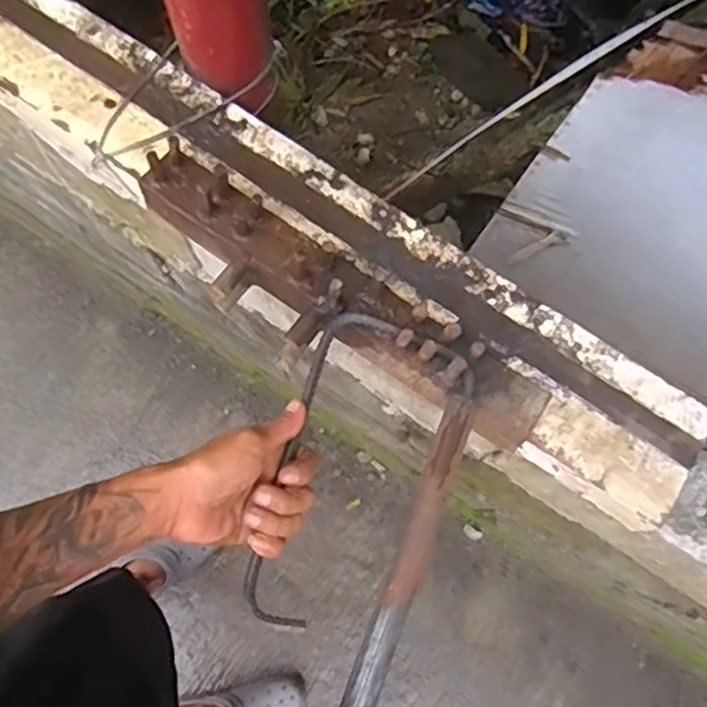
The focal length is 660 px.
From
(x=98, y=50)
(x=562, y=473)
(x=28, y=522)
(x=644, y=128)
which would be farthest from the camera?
(x=644, y=128)

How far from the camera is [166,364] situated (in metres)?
1.445

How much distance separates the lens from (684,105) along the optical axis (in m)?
0.835

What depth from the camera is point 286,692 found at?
4.097 ft

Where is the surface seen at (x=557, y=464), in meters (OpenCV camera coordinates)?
(0.175, 0.095, 0.568)

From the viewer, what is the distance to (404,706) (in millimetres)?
1288

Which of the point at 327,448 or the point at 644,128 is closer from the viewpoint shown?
the point at 644,128

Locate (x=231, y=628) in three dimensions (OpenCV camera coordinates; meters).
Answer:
(-0.243, 0.549, 1.318)

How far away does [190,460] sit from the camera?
47.7 cm

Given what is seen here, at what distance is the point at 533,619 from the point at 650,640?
229 millimetres

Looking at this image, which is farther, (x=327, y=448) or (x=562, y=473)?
(x=327, y=448)

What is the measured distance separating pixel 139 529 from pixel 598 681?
1.183m

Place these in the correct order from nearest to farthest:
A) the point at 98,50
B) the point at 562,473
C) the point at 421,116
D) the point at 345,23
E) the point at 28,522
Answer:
the point at 28,522, the point at 562,473, the point at 98,50, the point at 421,116, the point at 345,23

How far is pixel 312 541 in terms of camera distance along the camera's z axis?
4.441 ft

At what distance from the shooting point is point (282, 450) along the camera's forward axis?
52.2cm

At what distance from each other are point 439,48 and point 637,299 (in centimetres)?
119.3

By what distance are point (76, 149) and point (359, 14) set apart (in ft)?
5.961

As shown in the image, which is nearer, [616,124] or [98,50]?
[98,50]

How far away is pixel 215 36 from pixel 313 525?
1.011m

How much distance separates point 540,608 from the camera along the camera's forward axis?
4.393ft

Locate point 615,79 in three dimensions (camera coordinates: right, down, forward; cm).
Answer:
(33.5, -35.0, 84.2)

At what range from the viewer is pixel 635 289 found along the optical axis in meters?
1.241

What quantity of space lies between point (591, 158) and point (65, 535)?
0.912 meters
